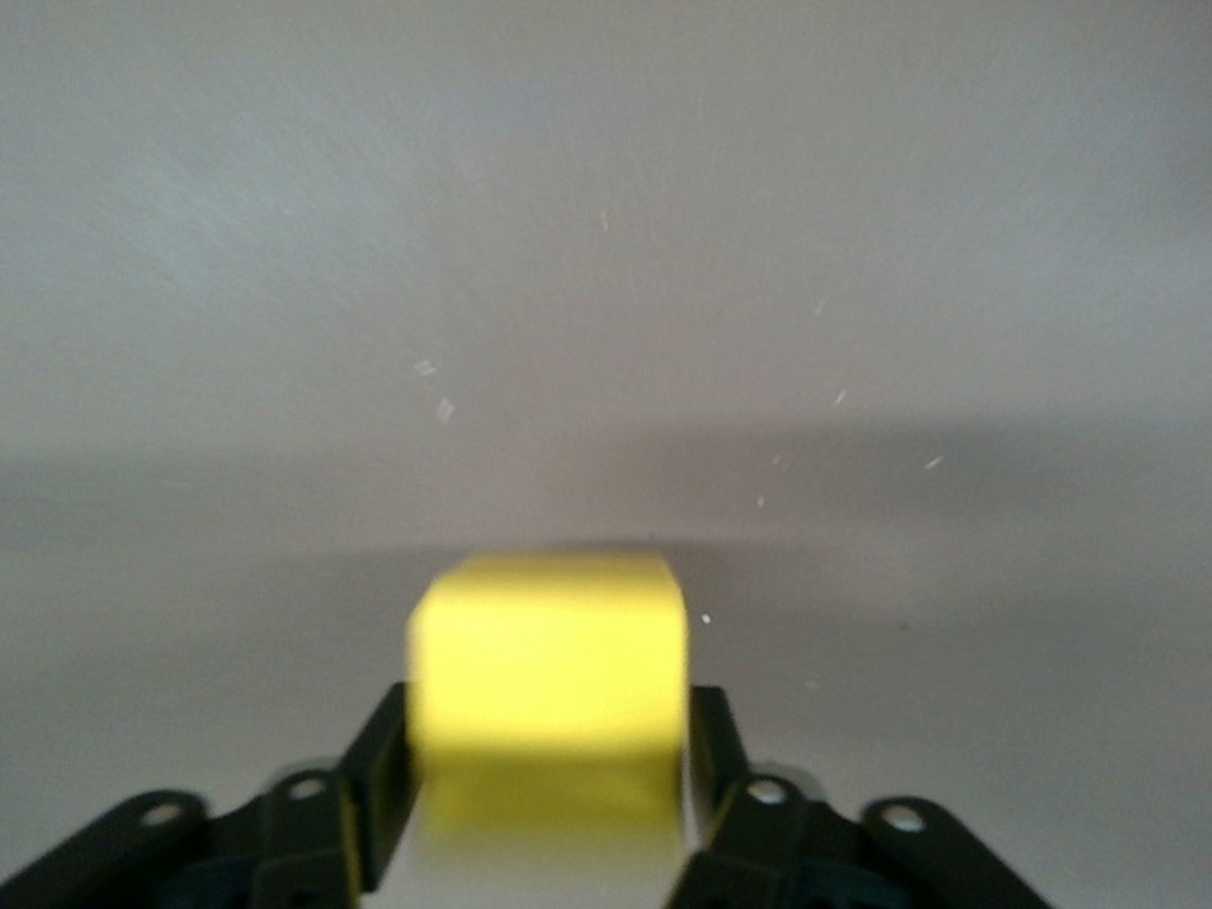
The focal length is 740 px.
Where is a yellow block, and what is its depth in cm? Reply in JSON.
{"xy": [544, 658], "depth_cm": 11.9}
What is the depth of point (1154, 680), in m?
0.232
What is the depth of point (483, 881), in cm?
24.7
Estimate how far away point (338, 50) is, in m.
0.201
